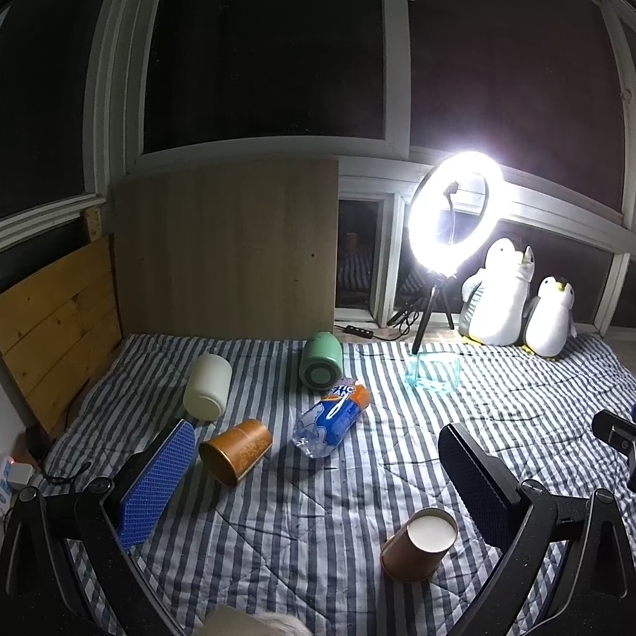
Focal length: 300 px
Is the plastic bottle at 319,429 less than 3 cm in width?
nope
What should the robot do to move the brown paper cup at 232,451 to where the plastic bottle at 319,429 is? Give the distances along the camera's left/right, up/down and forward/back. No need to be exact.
right 11 cm; up 2 cm; forward 4 cm
